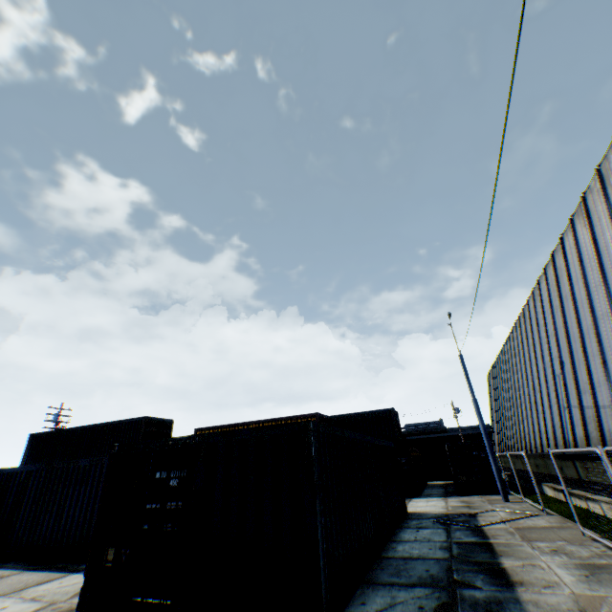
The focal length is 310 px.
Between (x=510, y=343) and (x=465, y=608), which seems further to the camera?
(x=510, y=343)

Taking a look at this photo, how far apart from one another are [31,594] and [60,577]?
53.1 inches

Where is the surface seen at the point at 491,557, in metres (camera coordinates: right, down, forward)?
(4.46, 6.05, 7.34)

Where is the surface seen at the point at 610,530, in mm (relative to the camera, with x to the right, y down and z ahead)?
(8880, 6538, 8922)

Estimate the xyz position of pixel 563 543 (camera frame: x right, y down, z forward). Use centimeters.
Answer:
(676, 624, 803)

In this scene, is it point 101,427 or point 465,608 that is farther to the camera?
point 101,427

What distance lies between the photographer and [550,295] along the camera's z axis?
16.7 m

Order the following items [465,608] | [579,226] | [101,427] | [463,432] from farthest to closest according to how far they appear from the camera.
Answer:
1. [463,432]
2. [101,427]
3. [579,226]
4. [465,608]

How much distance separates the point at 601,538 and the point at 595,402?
21.1 feet

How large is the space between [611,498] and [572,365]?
208 inches

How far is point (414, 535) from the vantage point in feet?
32.7

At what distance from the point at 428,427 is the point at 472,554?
6061 centimetres

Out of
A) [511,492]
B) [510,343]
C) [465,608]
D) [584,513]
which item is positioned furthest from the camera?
[510,343]

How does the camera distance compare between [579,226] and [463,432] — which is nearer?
[579,226]

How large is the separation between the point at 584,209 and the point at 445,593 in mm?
14365

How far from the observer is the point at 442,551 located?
26.7ft

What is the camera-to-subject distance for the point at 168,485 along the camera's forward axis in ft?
21.3

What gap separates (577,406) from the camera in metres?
13.7

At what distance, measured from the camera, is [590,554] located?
7.11 meters

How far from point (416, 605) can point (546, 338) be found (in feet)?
55.9

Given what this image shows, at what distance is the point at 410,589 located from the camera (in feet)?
19.4

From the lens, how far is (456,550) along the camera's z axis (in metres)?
8.13

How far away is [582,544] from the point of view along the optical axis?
7.84 m
